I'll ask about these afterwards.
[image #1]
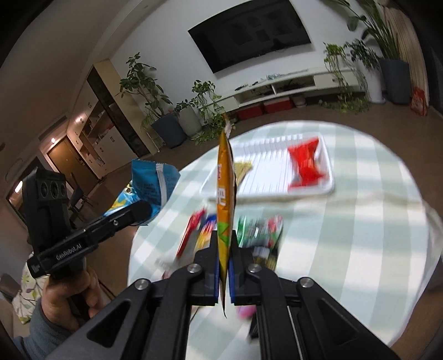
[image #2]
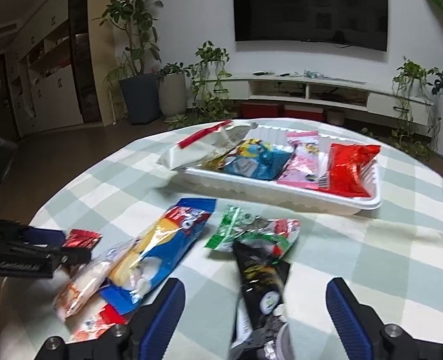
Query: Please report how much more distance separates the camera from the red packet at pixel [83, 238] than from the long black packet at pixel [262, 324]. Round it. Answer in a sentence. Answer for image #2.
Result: Behind the long black packet at pixel [262, 324], at a greater camera distance, sits the red packet at pixel [83, 238], by 0.11 m.
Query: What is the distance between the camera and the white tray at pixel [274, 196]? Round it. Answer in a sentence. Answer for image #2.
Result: Measured from the camera, the white tray at pixel [274, 196] is 0.26 m away.
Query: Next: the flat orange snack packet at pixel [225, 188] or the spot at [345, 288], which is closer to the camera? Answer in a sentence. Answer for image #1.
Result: When the flat orange snack packet at pixel [225, 188] and the spot at [345, 288] are compared by distance to the camera, the closer is the flat orange snack packet at pixel [225, 188].
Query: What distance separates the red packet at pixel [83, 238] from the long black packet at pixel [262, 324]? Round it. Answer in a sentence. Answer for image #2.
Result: The vector from the red packet at pixel [83, 238] to the long black packet at pixel [262, 324] has a length of 0.21 m.
